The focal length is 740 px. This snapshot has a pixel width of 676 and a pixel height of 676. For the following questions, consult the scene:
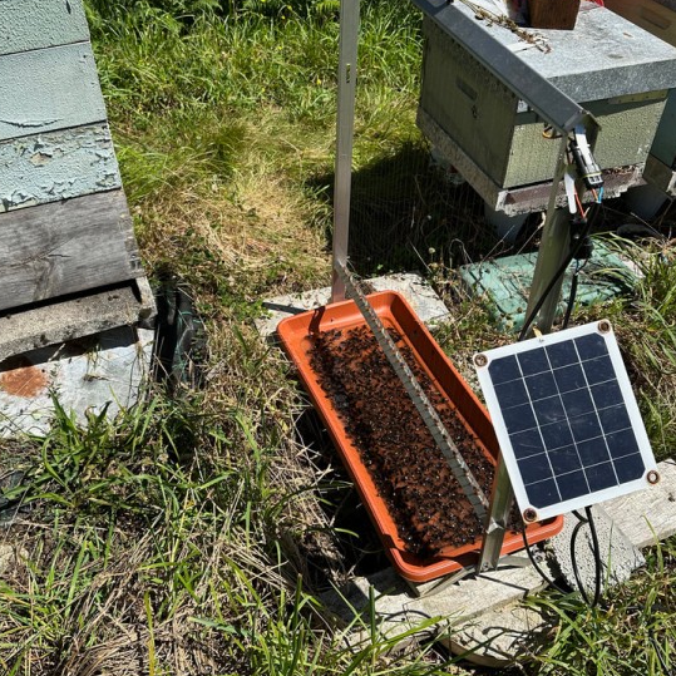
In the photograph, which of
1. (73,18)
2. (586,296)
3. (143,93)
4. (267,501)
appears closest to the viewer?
(73,18)

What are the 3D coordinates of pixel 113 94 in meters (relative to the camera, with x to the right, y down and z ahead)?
(-1.54, -1.67, 4.98)

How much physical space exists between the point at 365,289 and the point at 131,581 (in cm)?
177

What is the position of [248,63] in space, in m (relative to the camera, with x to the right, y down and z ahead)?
(-0.65, -2.02, 5.36)

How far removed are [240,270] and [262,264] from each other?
0.55ft

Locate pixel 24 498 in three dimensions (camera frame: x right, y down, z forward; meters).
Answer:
(-1.21, 0.62, 2.82)

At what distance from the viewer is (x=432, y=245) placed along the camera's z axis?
4.27m

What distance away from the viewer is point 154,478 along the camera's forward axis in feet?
9.18

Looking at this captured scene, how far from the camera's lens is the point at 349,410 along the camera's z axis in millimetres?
3161

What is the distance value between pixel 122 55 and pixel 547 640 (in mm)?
4680

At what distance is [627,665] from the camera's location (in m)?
2.47

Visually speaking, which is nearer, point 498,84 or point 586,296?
point 498,84

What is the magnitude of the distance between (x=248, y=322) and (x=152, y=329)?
47cm

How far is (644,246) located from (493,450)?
75.9 inches

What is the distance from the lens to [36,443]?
9.89 ft

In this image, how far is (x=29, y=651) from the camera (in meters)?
2.41

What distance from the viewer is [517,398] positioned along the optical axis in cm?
176

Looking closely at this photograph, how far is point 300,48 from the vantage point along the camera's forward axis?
5.59 metres

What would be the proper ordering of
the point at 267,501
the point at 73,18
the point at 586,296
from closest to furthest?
the point at 73,18
the point at 267,501
the point at 586,296

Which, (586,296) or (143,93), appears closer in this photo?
(586,296)

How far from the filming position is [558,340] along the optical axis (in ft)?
5.74

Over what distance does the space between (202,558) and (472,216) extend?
2618mm

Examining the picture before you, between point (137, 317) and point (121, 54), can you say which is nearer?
point (137, 317)
